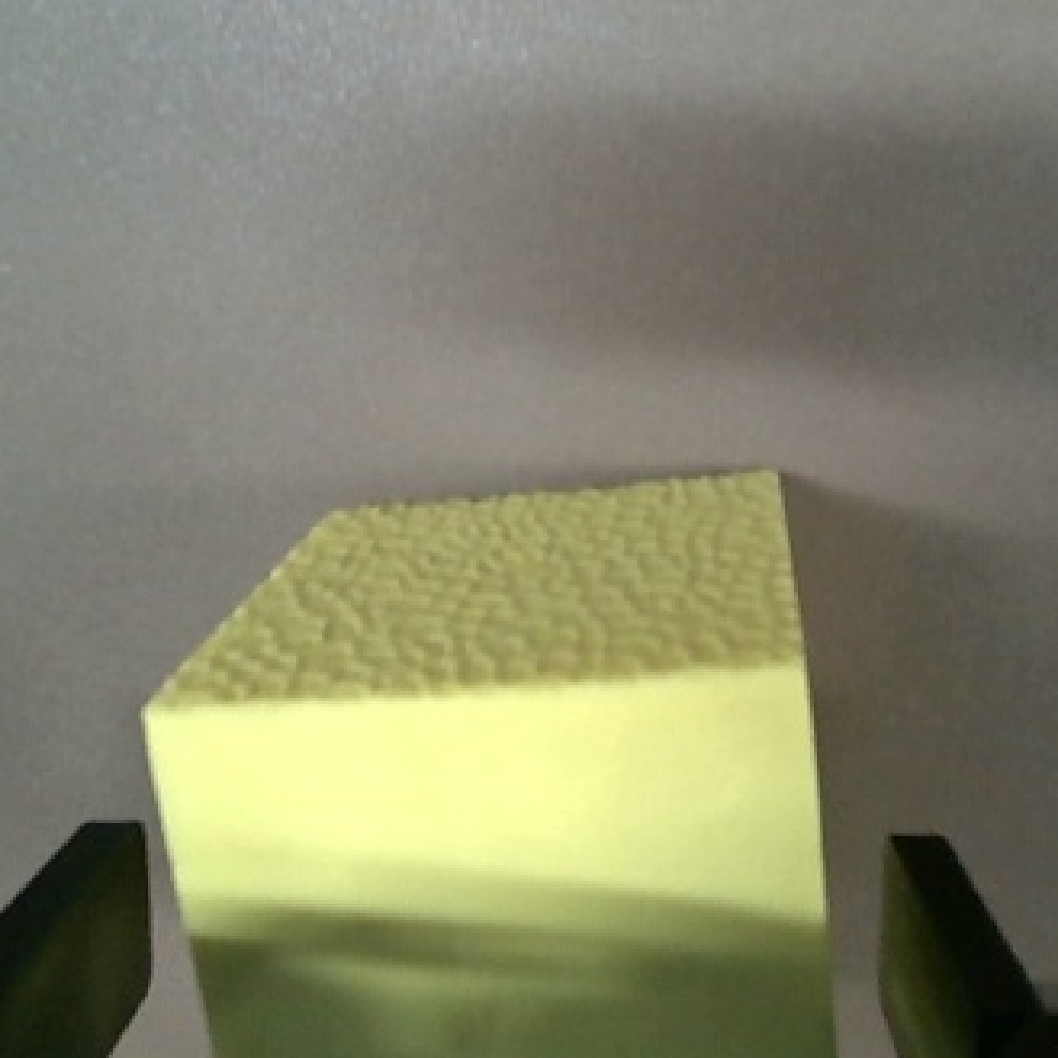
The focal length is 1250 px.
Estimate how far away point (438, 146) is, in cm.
15.5
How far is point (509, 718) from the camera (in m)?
0.107
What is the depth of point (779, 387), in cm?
15.8
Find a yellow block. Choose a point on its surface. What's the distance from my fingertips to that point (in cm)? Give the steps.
Where the fingertips would meet: pixel (517, 896), depth ≈ 16.4 cm
Yellow block: pixel (490, 799), depth ≈ 10.9 cm
Forward = object depth - fingertip depth = 10.9 - 16.4 = -5.5 cm
Right of the fingertips ≈ 0.1 cm
Down from the fingertips ≈ -3.0 cm
Straight-line distance = √(forward² + right² + down²) = √((-5.5)² + 0.1² + (-3.0)²) = 6.3 cm
